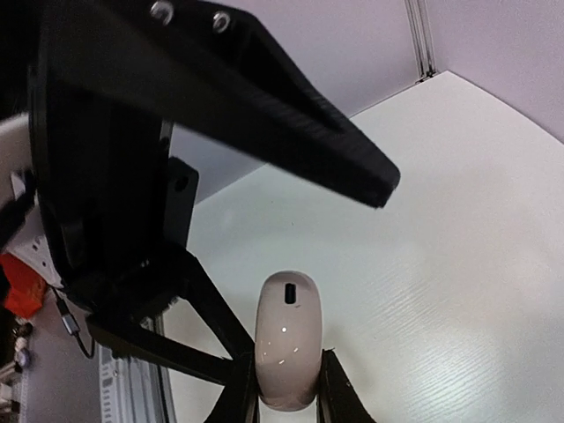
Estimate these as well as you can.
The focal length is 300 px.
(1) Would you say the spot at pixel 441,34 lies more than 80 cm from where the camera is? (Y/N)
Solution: N
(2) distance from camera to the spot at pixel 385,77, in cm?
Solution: ~59.1 cm
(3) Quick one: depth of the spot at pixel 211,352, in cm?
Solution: ~37.2 cm
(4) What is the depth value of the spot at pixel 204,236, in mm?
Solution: ~522 mm
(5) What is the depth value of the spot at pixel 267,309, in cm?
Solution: ~8.2 cm
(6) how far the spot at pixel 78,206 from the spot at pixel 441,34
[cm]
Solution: ~65.7 cm
